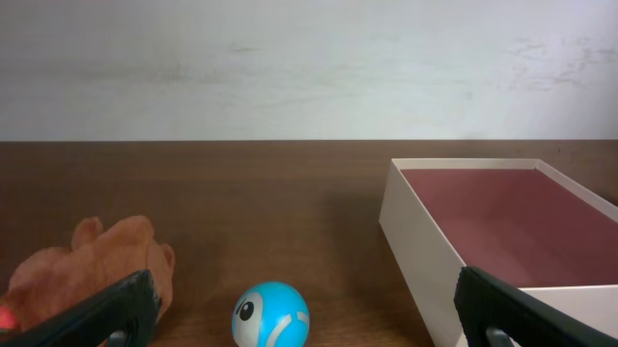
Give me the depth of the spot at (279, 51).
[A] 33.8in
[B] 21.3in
B
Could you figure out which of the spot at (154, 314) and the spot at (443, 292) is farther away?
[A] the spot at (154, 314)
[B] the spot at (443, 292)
B
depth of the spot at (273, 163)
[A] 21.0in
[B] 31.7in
A
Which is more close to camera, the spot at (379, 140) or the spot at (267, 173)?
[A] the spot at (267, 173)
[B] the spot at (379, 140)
A
